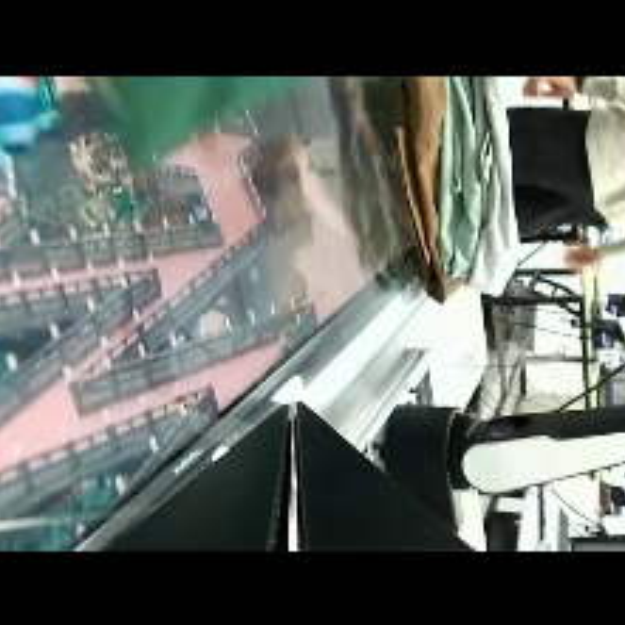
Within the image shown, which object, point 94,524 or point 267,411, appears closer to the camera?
point 94,524

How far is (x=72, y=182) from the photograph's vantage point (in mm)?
382

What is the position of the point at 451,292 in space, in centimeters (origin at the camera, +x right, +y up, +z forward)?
(18.9, 2.7, 93.5)

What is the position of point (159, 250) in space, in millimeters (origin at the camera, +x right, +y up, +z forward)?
(-102, 42, 451)

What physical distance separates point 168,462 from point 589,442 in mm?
421

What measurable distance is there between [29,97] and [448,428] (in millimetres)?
520

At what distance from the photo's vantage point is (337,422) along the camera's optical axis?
2.261 ft

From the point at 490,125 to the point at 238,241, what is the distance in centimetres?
48.0

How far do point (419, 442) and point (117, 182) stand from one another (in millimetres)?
442

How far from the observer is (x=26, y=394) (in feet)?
1.16

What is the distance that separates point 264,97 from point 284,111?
1.31 inches

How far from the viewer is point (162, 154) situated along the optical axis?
17.79 inches

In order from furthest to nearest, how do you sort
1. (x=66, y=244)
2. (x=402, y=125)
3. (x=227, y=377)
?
(x=402, y=125)
(x=227, y=377)
(x=66, y=244)

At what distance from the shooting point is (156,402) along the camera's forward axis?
17.68 inches

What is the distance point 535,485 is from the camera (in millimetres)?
693

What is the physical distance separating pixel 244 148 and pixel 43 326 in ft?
0.80

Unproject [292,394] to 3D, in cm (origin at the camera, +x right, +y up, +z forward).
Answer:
(-1.8, -7.4, 61.2)

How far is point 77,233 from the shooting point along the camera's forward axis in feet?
1.26

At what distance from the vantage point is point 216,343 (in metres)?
0.51

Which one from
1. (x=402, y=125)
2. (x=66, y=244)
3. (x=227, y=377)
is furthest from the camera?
(x=402, y=125)

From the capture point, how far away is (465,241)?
88.6cm

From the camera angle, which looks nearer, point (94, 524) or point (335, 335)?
point (94, 524)

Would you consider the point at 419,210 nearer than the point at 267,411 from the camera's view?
No
